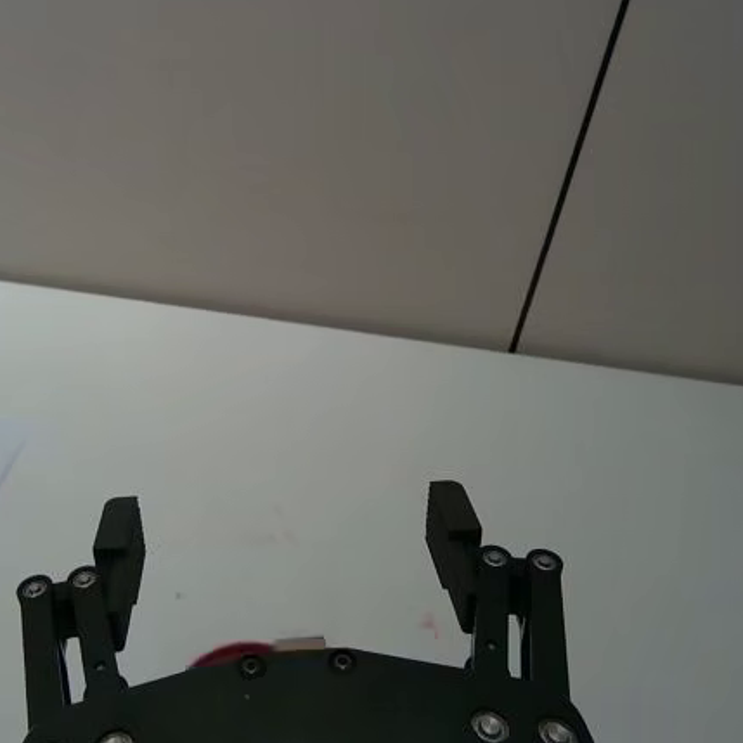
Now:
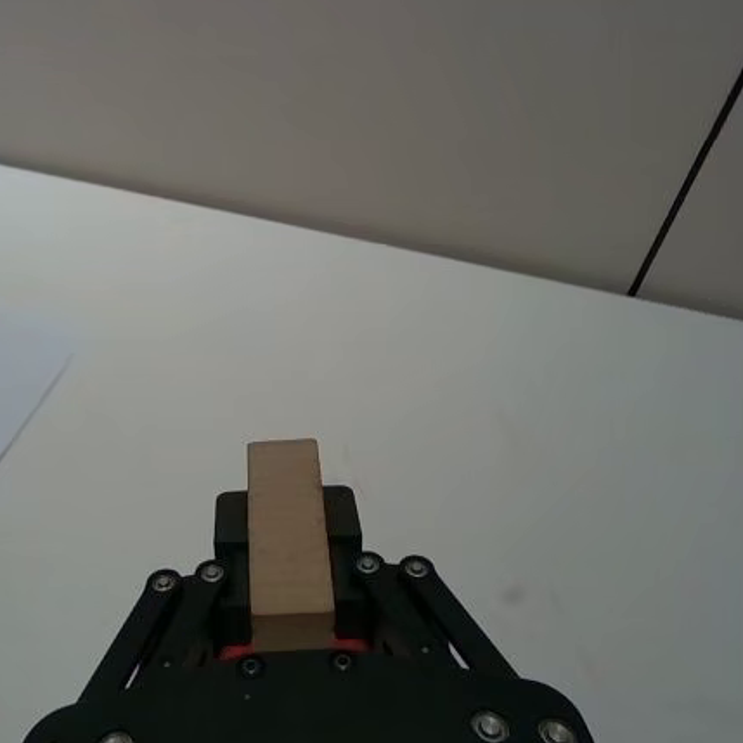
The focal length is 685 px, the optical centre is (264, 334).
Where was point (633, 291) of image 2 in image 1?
[512, 348]
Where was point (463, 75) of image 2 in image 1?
[349, 177]
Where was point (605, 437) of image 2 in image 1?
[498, 477]
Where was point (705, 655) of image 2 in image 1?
[592, 654]
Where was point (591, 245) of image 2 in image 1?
[473, 311]
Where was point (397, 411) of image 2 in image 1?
[319, 472]
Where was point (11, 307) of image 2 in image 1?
out of view
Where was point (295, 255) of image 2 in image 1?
[218, 339]
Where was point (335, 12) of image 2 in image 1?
[236, 131]
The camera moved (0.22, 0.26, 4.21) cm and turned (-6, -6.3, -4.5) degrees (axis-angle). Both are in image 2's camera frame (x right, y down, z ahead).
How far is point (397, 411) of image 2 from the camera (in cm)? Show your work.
In image 1: (319, 472)
Lens distortion: small
Corrected for the turn = (319, 472) rotated by (6, 6.3, 4.5) degrees = (386, 407)
Parallax in x = 386 − 397 = -11 px
Pixels from centre = 386 − 264 = 122 px
Depth = (focal length × move right − pixels from centre × move ahead) / parallax = (685 × 0.22 − 122 × 4.21) / (-11) = (150.7 − 513.62) / (-11) = -362.92 / (-11) = 33.0 cm
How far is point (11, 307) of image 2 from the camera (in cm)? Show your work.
In image 1: out of view, so can't triangulate
Depth by eye ≈ 36.3 cm
